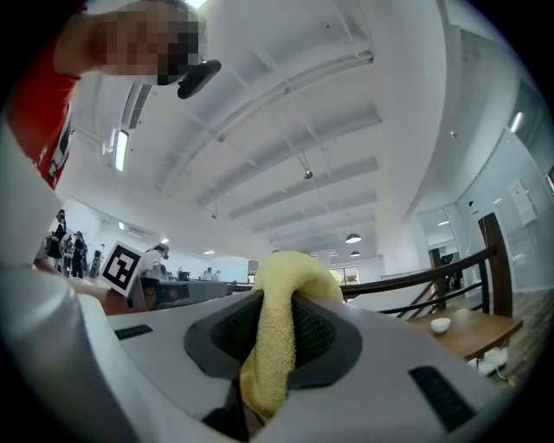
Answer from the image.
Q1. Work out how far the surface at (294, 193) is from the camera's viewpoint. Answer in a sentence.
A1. The surface at (294, 193) lies at roughly 4.14 meters from the camera.

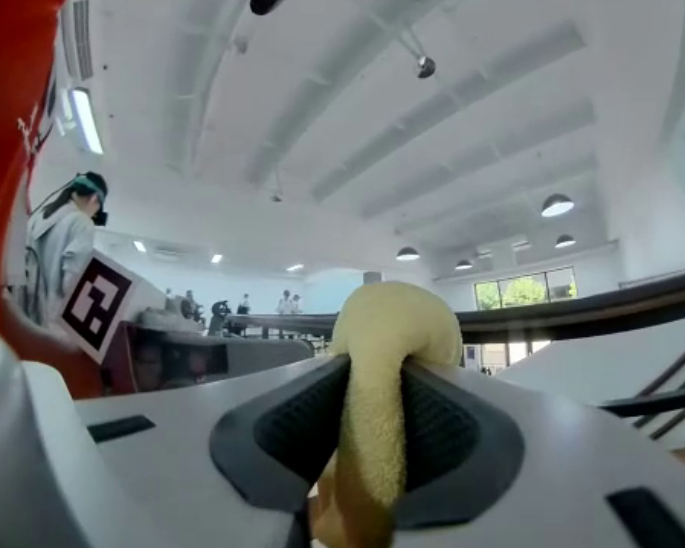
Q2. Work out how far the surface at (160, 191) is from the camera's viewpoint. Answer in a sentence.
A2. The surface at (160, 191) lies at roughly 3.78 meters from the camera.

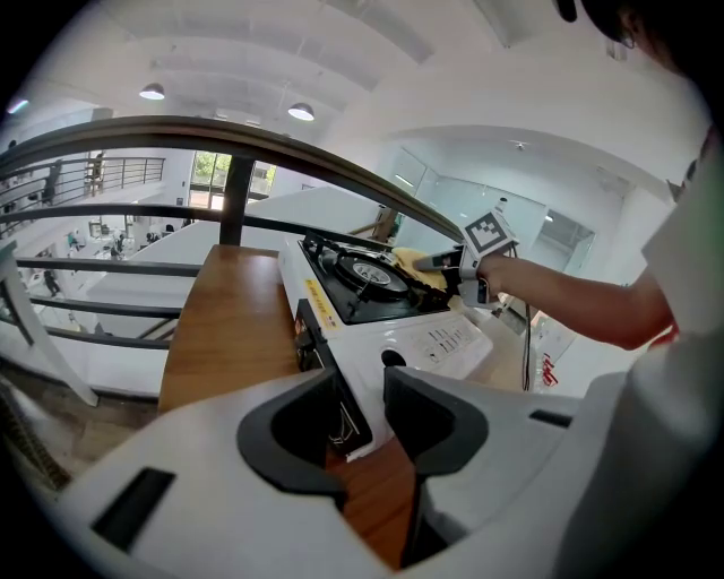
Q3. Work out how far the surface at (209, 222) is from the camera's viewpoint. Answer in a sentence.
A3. The surface at (209, 222) lies at roughly 0.40 meters from the camera.

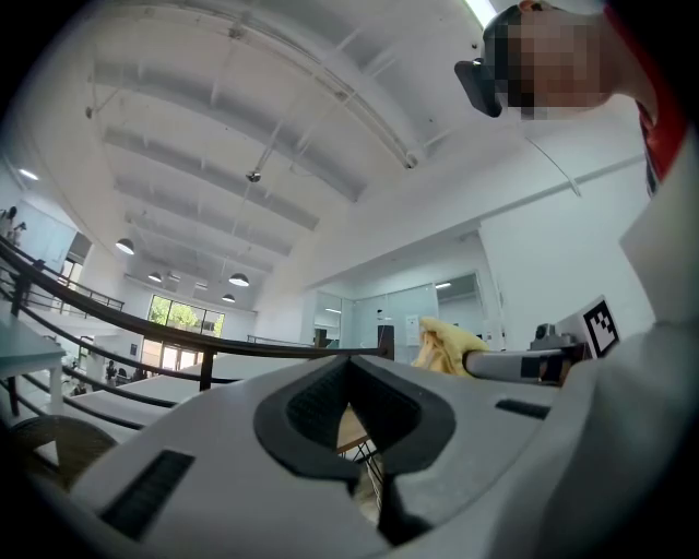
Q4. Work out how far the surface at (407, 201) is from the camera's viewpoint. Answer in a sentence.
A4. The surface at (407, 201) lies at roughly 2.16 meters from the camera.

